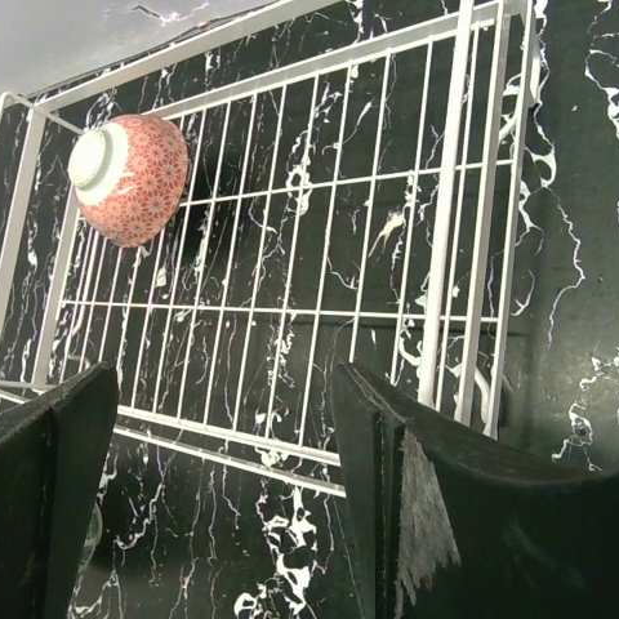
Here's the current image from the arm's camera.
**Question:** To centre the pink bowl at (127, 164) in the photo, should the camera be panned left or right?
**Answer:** left

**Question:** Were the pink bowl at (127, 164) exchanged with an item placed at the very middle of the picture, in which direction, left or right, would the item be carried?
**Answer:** left

